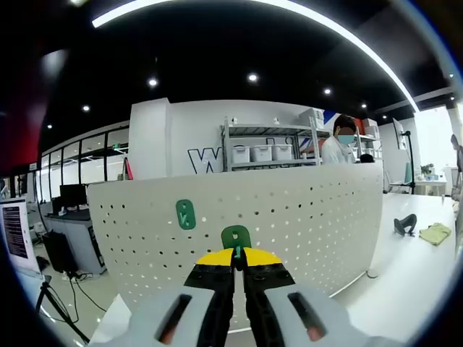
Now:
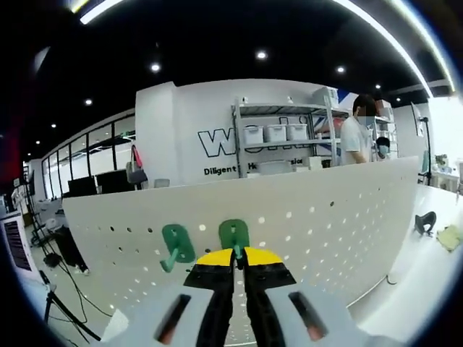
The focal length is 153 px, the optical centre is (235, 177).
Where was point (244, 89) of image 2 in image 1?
[234, 110]
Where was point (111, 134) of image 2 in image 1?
[103, 145]
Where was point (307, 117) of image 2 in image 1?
[293, 138]
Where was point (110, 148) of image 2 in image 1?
[101, 159]
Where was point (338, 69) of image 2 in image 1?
[325, 91]
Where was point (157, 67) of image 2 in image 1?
[154, 82]
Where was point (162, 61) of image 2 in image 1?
[159, 77]
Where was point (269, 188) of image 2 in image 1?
[242, 177]
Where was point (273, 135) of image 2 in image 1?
[259, 155]
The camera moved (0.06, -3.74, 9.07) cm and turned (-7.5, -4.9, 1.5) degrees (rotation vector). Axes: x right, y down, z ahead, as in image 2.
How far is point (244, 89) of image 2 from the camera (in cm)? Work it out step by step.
Match in image 1: (234, 110)
Lens distortion: too large to triangulate
Estimated depth ≈ 239.2 cm
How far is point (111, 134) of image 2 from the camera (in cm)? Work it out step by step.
Match in image 1: (103, 145)
Lens distortion: too large to triangulate
Estimated depth ≈ 262.7 cm
